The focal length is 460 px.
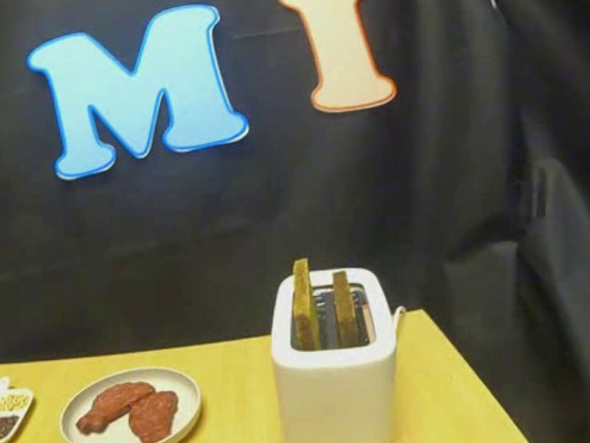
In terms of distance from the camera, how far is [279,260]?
848mm

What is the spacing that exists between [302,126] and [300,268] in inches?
16.65

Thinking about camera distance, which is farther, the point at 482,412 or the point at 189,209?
the point at 189,209

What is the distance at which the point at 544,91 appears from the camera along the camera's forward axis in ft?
2.535

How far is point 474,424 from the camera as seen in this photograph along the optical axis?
1.483ft

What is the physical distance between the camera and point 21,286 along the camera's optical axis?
0.731m

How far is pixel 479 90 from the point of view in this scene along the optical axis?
86.0cm

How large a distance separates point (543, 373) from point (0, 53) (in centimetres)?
124.5

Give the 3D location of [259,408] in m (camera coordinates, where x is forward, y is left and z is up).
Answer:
(0.541, 0.038, -0.274)

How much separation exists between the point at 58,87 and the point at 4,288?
444mm

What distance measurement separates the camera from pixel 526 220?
854mm

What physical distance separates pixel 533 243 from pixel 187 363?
710mm

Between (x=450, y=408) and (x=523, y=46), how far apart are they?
0.786 m

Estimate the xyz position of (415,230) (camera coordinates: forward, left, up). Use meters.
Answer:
(0.927, -0.254, -0.016)

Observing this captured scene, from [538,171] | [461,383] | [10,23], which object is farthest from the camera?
[538,171]

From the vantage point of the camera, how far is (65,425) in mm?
491

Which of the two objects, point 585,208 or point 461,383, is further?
point 585,208

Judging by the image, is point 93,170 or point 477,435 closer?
point 477,435

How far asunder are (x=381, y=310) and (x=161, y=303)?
0.483m

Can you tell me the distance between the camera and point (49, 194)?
725 mm

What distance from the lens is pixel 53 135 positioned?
2.347 ft

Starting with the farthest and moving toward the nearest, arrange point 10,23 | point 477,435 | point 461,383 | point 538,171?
point 538,171 > point 10,23 > point 461,383 > point 477,435

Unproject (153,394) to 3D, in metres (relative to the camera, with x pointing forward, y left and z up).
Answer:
(0.567, 0.193, -0.274)
